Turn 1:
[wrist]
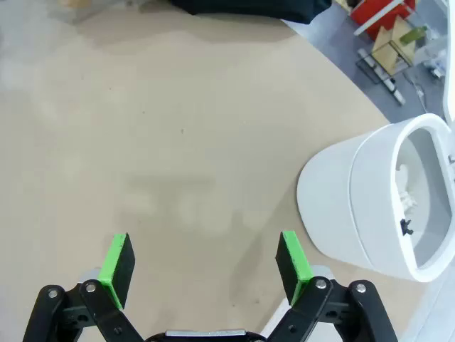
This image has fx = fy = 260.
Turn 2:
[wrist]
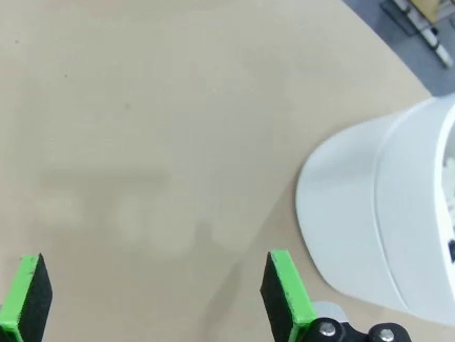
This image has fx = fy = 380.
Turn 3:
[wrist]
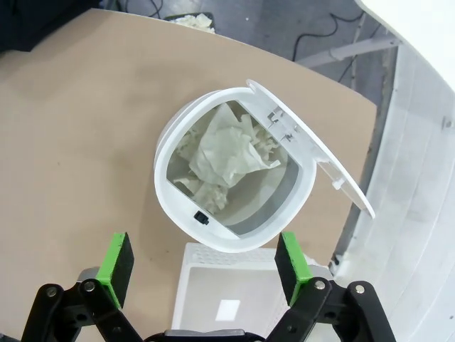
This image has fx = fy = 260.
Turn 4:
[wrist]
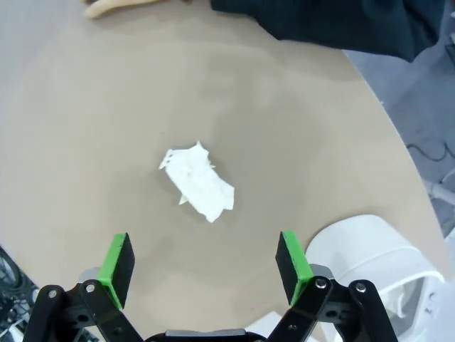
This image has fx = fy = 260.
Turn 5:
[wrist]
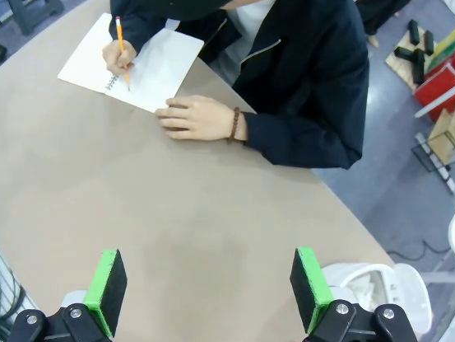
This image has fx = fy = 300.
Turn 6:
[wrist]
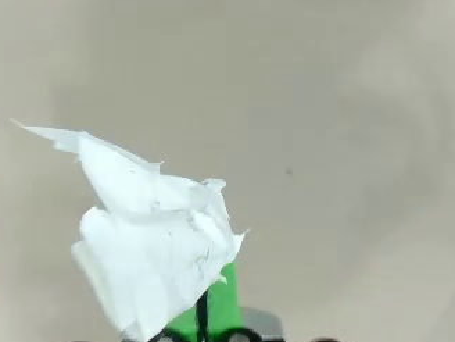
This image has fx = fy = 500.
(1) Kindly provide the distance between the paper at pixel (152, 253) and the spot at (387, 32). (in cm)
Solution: about 13.5 centimetres
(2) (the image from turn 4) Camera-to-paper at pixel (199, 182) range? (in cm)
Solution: about 26.7 centimetres
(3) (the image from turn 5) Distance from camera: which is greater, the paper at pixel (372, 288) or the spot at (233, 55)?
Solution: the spot at (233, 55)
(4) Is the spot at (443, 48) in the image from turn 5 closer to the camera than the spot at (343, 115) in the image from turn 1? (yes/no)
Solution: no
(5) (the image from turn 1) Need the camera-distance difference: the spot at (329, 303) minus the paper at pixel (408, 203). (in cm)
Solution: about -15.5 centimetres
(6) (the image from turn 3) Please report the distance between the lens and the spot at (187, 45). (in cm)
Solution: about 29.3 centimetres
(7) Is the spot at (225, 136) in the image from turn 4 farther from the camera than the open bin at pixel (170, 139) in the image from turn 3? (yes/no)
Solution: yes
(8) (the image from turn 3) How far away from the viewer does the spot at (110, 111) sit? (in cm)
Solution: about 28.8 centimetres
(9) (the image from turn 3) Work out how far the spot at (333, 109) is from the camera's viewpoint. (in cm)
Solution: about 36.9 centimetres
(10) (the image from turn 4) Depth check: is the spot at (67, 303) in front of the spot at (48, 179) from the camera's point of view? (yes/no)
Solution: yes
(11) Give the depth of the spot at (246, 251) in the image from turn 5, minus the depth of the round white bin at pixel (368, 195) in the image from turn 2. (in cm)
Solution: 33.4 centimetres
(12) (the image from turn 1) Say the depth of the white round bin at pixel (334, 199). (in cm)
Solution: about 20.7 centimetres
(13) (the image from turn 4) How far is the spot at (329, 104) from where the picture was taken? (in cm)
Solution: about 26.5 centimetres
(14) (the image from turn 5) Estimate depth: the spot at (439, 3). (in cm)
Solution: about 228.2 centimetres
